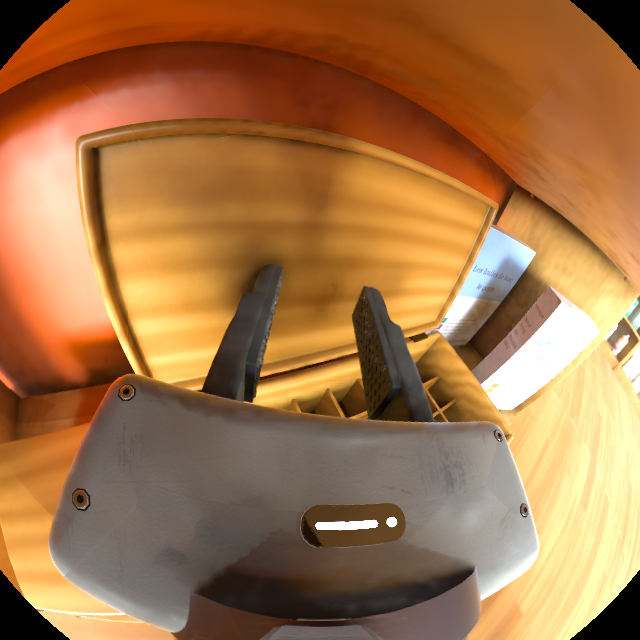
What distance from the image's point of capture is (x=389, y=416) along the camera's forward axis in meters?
0.081

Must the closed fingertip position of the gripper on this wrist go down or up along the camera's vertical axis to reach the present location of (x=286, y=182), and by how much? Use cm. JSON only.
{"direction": "up", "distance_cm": 4.2}

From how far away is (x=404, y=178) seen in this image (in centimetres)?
12.5

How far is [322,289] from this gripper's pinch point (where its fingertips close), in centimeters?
1.2

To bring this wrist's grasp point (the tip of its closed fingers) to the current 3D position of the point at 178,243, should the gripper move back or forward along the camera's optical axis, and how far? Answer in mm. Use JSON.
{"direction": "back", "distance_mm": 50}

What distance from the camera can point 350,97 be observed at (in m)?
0.133

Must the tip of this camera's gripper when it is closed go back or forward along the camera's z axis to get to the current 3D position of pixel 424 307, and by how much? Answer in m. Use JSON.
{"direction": "forward", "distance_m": 0.093}

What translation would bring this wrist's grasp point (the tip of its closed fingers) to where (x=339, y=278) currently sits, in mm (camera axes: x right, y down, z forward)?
(13, -5, 12)

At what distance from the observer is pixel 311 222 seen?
121 millimetres

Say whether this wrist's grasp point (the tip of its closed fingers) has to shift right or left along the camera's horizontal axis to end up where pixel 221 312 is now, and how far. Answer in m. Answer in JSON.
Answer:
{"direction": "left", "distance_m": 0.056}

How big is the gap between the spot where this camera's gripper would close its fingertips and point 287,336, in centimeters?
4.8

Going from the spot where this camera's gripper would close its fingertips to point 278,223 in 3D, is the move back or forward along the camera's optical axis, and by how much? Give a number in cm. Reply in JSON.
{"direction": "back", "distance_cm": 3.2}

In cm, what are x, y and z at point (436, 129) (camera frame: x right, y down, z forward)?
(12.0, -19.6, 17.8)

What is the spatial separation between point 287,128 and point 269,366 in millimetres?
152

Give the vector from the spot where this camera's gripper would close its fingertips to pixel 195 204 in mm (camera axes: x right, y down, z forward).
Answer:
(-53, -28, -57)

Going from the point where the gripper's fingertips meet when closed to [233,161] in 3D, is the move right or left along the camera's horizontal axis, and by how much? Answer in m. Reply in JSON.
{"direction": "left", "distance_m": 0.036}

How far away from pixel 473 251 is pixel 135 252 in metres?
0.273

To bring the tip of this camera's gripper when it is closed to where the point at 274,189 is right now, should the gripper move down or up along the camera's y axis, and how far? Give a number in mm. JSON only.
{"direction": "up", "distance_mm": 38}

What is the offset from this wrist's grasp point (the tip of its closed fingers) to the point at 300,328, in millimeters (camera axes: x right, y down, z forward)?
(-13, 28, 27)

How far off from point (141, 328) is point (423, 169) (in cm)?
18.5
